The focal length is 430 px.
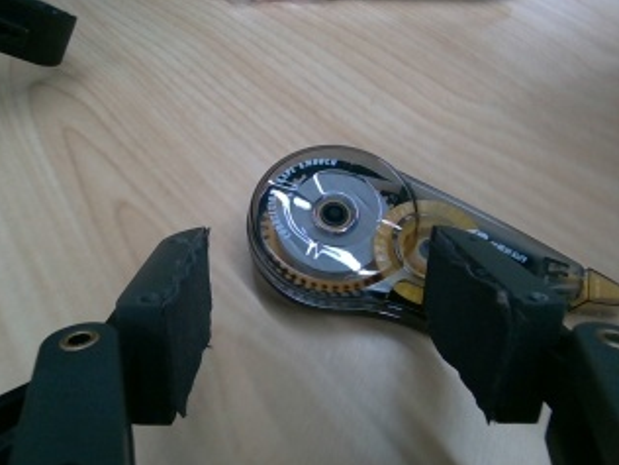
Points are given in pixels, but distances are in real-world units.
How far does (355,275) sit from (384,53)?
0.12 meters

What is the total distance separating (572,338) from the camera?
6.6 cm

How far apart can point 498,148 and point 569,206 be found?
0.099ft

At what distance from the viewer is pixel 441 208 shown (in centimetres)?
11.3

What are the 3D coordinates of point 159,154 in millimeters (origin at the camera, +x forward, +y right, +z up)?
(156, -56, 29)

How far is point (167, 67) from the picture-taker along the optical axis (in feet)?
0.60

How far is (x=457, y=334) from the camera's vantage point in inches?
3.27

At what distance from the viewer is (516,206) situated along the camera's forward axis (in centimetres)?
13.9

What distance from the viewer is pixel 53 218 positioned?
0.14m

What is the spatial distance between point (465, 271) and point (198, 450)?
0.244 ft

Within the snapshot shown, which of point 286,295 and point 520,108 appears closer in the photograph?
point 286,295

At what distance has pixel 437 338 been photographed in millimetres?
94

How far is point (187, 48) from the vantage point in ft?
0.63

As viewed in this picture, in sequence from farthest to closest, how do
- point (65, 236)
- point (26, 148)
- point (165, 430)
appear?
point (26, 148) → point (65, 236) → point (165, 430)

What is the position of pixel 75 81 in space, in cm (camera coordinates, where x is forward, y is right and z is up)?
(18.1, -10.4, 6.7)

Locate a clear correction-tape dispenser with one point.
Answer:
[330, 212]

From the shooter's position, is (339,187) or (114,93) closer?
(339,187)

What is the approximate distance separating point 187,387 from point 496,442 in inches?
2.91
